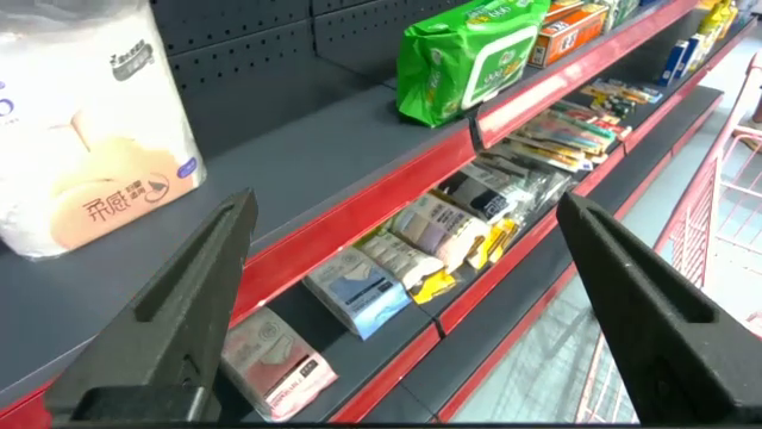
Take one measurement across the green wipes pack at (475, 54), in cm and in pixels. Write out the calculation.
Actual size ≈ 16.6 cm
Opposite edges: (398, 86), (538, 29)
Apparent size = √((538 − 398)² + (86 − 29)²) = 151 px
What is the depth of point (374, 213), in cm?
37.6
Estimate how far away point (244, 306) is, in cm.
30.7
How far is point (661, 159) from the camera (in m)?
1.687
